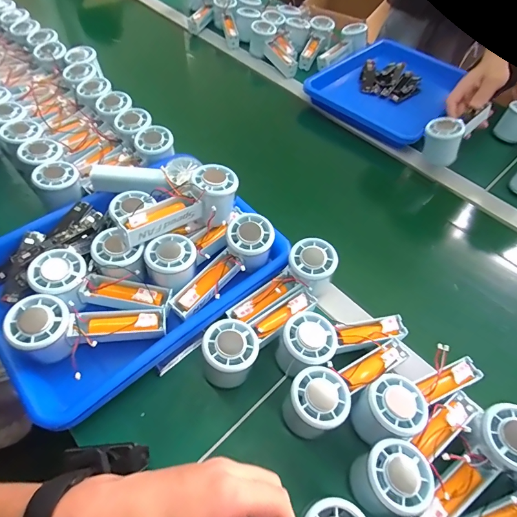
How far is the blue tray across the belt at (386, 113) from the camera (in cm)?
79.3
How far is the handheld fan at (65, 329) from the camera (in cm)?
39.2
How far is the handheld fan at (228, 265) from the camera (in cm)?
44.6
